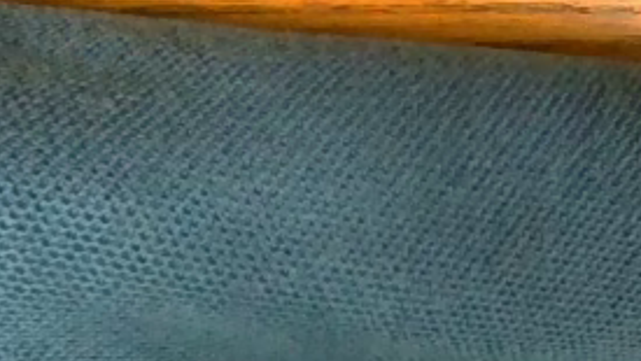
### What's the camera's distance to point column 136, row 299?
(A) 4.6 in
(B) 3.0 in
B

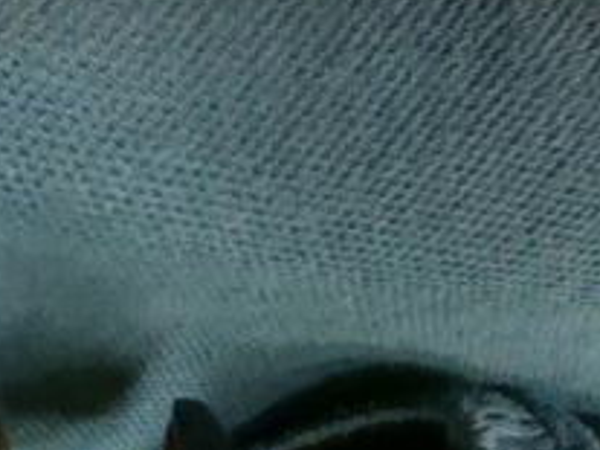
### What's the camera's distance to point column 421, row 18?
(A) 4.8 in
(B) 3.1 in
B

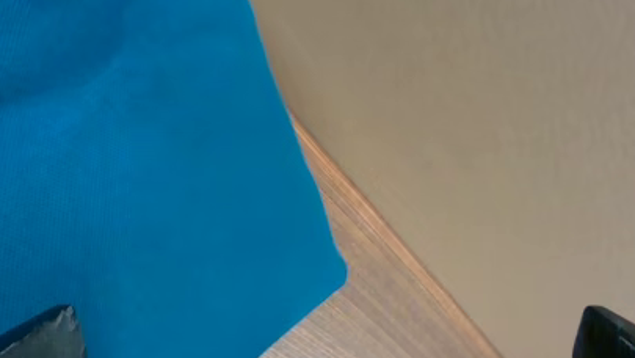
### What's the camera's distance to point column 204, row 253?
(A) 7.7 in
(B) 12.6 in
A

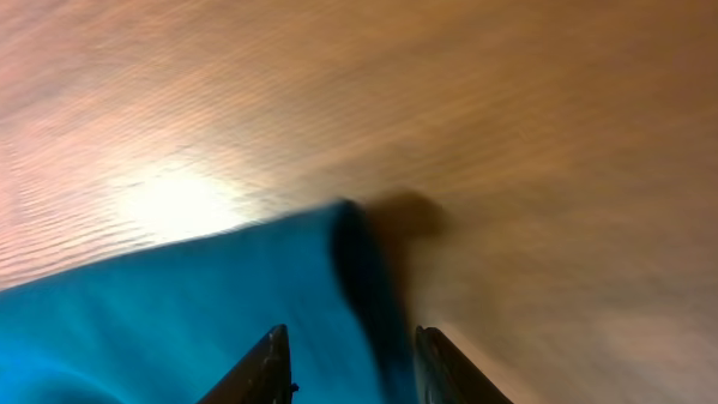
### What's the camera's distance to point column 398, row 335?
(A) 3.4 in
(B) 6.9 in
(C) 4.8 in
C

